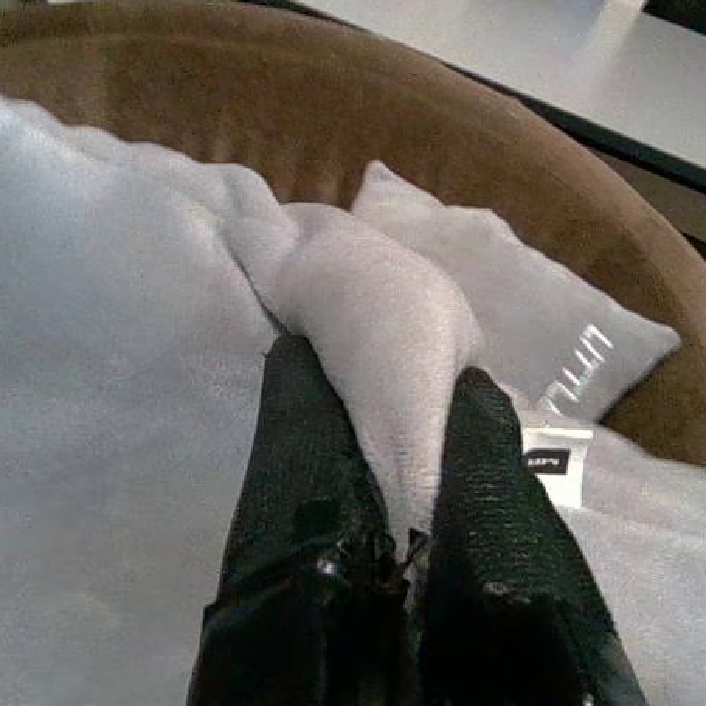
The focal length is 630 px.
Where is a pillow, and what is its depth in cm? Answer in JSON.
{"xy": [565, 342], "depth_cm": 46.1}
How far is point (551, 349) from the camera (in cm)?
45.8
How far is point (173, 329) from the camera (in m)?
0.104
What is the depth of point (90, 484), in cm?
10.9
